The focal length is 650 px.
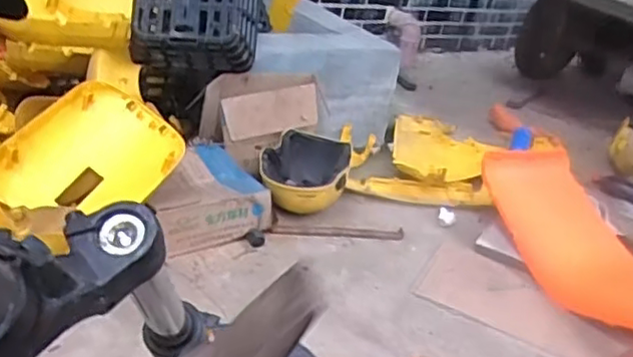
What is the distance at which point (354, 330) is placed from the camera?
1248 millimetres

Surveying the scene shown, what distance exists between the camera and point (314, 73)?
6.521 feet

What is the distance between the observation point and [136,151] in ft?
4.793

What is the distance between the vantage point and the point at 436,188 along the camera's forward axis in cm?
195.0

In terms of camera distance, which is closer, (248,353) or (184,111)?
(248,353)

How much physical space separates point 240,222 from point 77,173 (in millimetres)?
378

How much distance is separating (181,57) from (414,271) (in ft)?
2.627

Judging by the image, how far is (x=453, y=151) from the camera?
2286 millimetres

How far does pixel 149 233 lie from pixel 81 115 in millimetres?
1182

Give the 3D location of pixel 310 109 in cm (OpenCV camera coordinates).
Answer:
(-1.5, -18.8, 178.4)

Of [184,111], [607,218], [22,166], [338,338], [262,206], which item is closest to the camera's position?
[338,338]

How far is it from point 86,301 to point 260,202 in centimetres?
121.0

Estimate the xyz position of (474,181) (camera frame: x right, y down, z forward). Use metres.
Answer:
(0.486, 0.008, 2.017)

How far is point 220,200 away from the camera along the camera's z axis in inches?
57.78

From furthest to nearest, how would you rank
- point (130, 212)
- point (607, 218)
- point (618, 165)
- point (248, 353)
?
point (618, 165) → point (607, 218) → point (130, 212) → point (248, 353)

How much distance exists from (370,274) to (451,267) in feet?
0.788

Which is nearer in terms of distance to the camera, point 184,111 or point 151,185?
point 151,185

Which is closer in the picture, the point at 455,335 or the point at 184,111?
the point at 455,335

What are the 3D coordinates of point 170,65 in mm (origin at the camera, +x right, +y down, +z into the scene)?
(-380, -294, 1692)

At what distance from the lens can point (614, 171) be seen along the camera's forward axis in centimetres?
248.6

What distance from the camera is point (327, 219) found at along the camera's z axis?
5.455ft

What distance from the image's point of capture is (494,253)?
1.696 m

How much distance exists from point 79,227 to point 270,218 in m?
1.205
